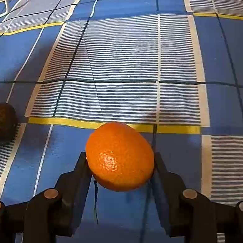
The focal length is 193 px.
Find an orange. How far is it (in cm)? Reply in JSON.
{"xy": [120, 156], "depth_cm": 9.3}
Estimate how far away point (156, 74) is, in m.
0.178
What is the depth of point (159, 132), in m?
0.149
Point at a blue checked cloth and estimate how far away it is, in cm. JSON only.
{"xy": [233, 75], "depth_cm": 16.0}
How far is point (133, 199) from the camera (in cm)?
12.5
